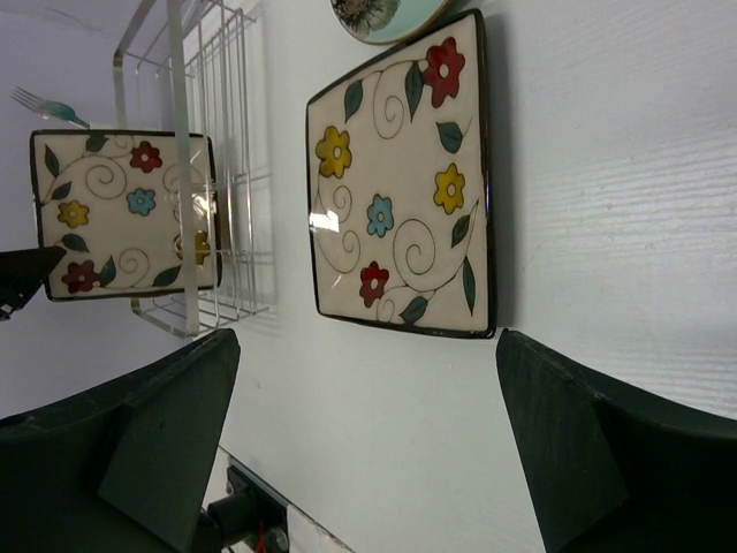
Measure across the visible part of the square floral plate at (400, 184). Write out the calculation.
Physical size ≈ 21.0 cm
Edges: (395, 48), (405, 330)
Apparent size = sqrt((405 - 395)^2 + (330 - 48)^2) = 282 px
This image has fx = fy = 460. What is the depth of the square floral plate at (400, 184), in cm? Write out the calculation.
Depth = focal length * physical size / apparent size = 460 * 21.0 / 282 = 34.3 cm
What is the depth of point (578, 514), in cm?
9.0
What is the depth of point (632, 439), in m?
0.07
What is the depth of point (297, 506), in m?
0.56
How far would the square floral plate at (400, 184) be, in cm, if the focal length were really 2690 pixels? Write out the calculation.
Depth = focal length * physical size / apparent size = 2690 * 21.0 / 282 = 200.3 cm
